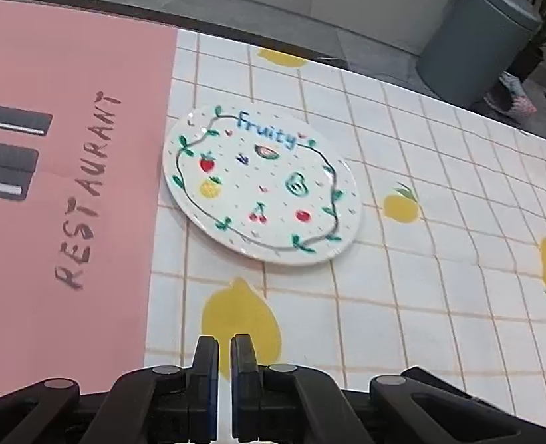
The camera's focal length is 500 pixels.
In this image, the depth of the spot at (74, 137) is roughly 313 mm.
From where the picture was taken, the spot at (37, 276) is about 246 mm away.
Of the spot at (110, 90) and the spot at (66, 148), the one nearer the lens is the spot at (66, 148).
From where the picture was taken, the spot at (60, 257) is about 258 mm away.
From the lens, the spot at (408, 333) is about 322 mm away.
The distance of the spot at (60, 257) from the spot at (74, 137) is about 96 mm.
